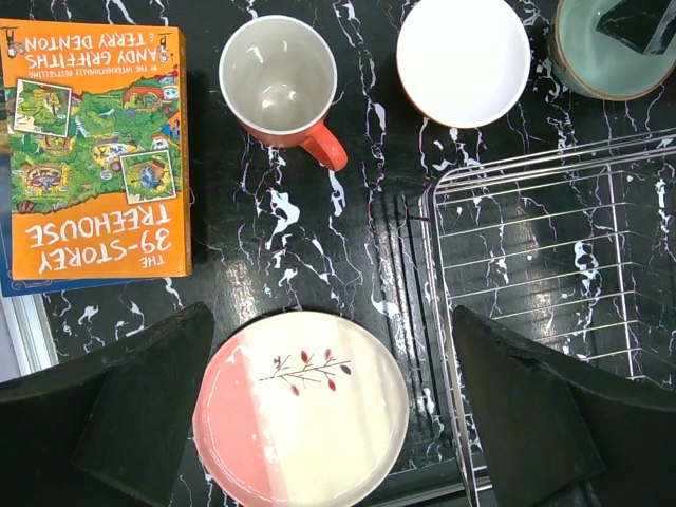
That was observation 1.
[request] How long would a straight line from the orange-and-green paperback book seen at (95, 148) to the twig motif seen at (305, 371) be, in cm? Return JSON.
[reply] {"value_cm": 26.6}
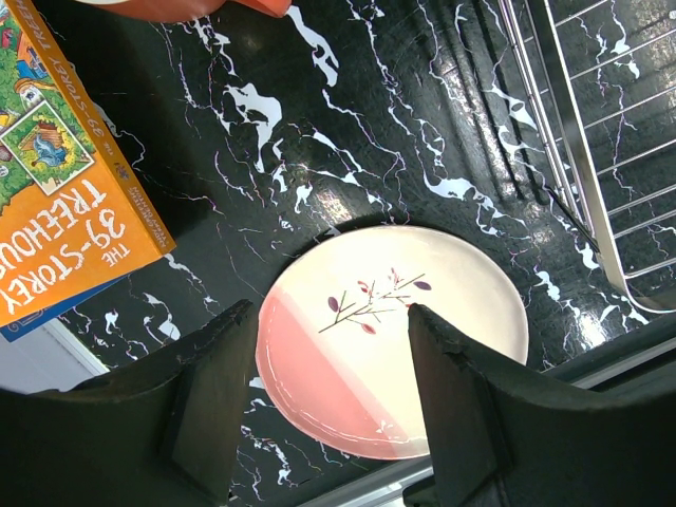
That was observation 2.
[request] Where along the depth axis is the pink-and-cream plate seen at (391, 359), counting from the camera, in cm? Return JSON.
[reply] {"value_cm": 32.6}
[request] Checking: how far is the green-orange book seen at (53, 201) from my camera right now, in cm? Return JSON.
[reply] {"value_cm": 23.6}
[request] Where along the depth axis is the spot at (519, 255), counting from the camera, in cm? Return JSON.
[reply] {"value_cm": 29.8}
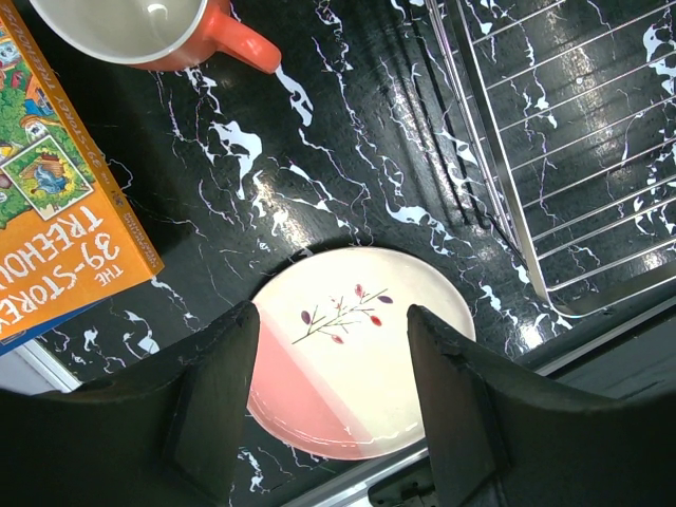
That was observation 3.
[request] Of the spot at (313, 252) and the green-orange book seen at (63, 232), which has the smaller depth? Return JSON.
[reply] {"value": "green-orange book seen at (63, 232)"}
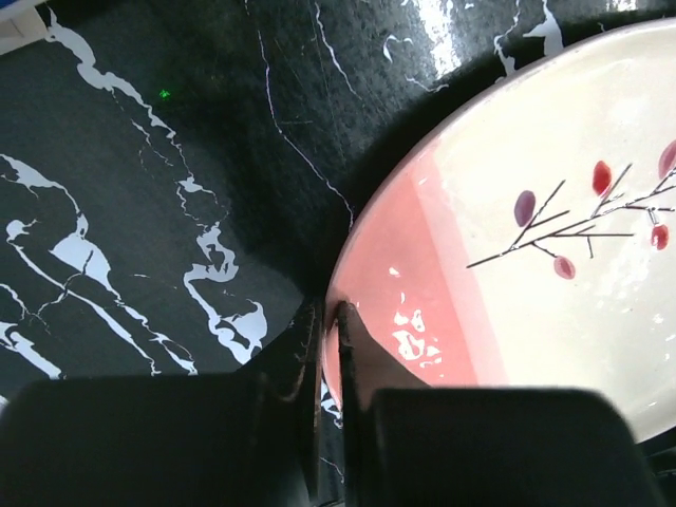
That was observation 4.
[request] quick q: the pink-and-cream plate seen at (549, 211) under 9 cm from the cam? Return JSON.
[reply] {"value": false}
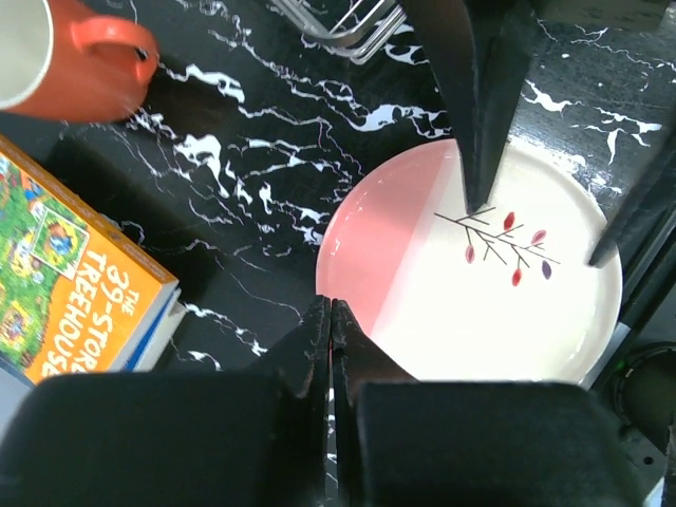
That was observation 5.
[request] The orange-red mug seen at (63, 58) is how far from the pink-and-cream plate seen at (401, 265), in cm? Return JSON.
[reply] {"value_cm": 24.4}
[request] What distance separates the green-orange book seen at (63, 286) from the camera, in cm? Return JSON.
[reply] {"value_cm": 29.5}
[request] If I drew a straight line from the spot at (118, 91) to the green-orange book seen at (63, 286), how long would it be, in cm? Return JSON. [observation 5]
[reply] {"value_cm": 14.5}
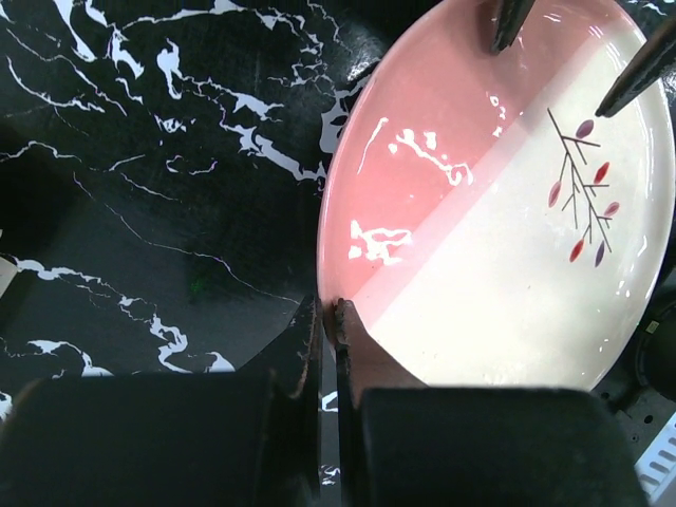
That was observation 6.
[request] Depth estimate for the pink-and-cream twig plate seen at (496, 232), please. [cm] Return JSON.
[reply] {"value_cm": 18.1}
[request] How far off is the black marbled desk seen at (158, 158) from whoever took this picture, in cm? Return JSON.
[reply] {"value_cm": 18.8}
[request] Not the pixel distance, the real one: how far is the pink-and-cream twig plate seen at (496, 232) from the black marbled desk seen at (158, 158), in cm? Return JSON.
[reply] {"value_cm": 15.6}
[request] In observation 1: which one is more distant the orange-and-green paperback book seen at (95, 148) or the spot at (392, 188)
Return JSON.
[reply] {"value": "spot at (392, 188)"}
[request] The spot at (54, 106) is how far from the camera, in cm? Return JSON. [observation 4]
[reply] {"value_cm": 11.0}
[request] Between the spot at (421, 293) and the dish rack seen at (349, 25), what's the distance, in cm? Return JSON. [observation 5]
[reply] {"value_cm": 20.0}
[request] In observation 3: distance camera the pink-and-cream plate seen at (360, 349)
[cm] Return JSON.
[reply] {"value_cm": 35.6}
